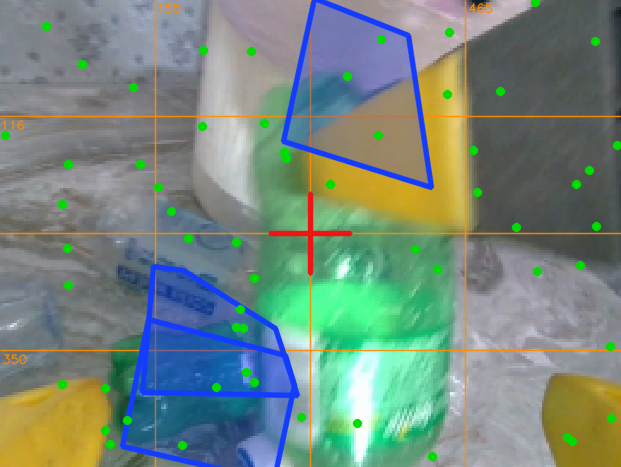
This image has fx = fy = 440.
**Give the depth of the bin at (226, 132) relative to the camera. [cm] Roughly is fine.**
35

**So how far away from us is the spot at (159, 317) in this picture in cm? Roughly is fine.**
33

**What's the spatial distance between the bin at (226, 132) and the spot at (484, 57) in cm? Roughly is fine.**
30

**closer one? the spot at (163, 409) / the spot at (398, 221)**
spot at (398, 221)

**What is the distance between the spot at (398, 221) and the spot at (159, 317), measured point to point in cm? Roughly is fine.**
28

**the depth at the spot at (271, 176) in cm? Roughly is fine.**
12

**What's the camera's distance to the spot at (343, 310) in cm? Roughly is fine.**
12

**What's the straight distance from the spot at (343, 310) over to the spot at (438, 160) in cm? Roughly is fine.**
5

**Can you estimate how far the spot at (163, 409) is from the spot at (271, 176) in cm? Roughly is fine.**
18

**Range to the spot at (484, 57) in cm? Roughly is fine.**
8

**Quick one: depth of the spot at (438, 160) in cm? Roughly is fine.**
8

